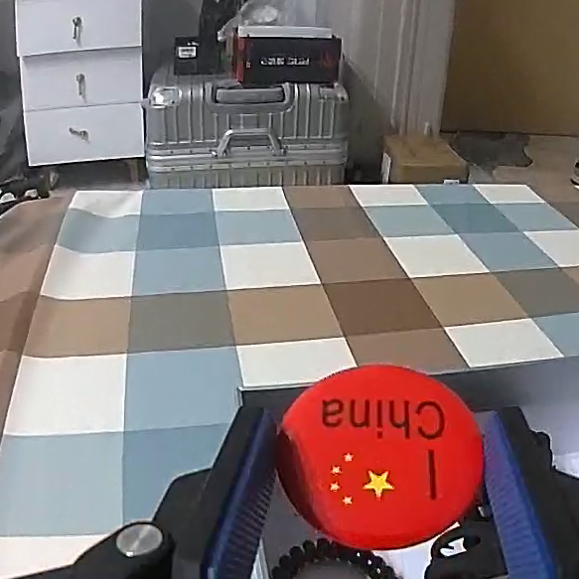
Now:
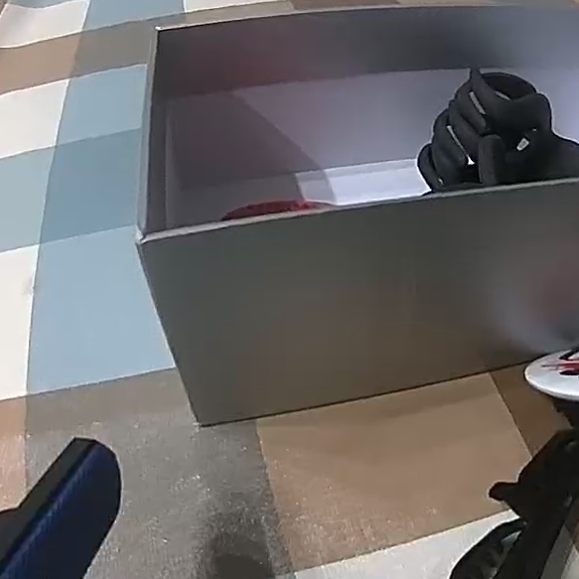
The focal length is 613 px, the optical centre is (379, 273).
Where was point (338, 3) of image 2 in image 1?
[364, 290]
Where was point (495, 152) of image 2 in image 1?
hidden
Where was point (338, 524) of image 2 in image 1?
out of view
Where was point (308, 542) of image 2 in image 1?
out of view
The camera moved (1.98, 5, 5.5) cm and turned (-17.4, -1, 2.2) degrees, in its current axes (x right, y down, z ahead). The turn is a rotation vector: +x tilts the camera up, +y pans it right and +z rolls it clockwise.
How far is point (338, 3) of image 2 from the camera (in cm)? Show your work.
Same point in image 1: (364, 290)
Lens distortion: too large to triangulate
Depth: about 34.1 cm
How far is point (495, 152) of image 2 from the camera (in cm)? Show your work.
Same point in image 1: hidden, so can't triangulate
Depth: about 18.0 cm
